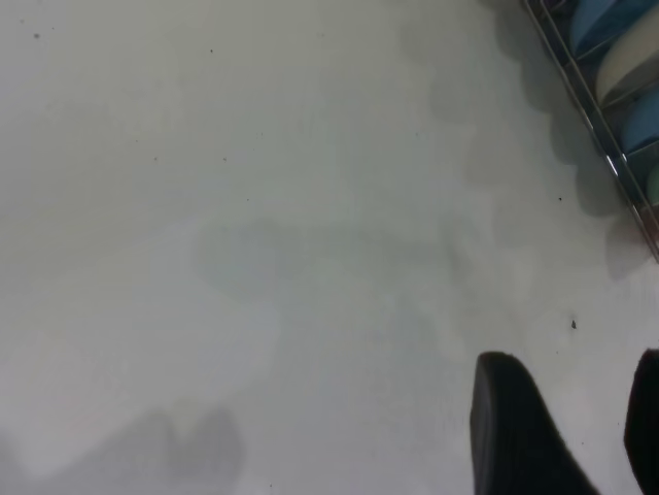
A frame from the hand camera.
### Check whether the distance from the camera to the surface at (141,51) is below 530 millimetres. True or false?
True

### Work out whether the surface at (343,389) or the surface at (623,207) is the more distant one.
The surface at (623,207)

### Is the camera closer to the surface at (420,294) than to the surface at (31,203)? True or false?
False

### Tell me the distance between the camera and the surface at (642,260). Roughly is fine. Write numbers in words.
Four hundred twenty-eight millimetres

### Need depth of the surface at (46,230) from the camera. Roughly is fine. Write numbers in words.
Two hundred thirteen millimetres

